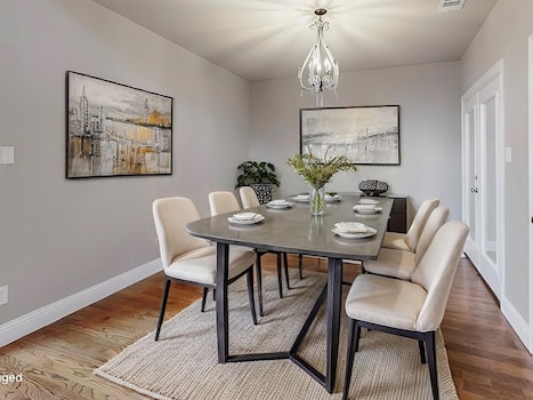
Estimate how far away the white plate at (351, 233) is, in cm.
177.0
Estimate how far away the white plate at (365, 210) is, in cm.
262.3
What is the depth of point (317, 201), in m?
2.488
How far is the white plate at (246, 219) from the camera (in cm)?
212.7
